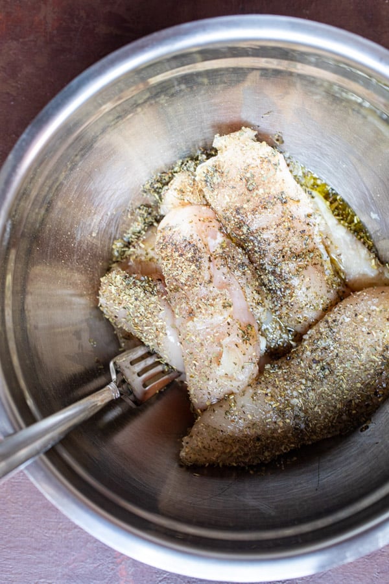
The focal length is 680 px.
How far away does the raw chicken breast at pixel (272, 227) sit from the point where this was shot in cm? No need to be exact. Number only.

37

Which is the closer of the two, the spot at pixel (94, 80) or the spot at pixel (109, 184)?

spot at pixel (94, 80)

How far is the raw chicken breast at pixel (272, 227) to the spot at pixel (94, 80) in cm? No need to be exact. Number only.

12

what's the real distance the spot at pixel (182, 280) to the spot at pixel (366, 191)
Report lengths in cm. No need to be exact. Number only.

12

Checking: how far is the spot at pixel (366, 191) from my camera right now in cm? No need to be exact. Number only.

38

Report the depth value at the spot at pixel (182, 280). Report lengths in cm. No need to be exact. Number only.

36

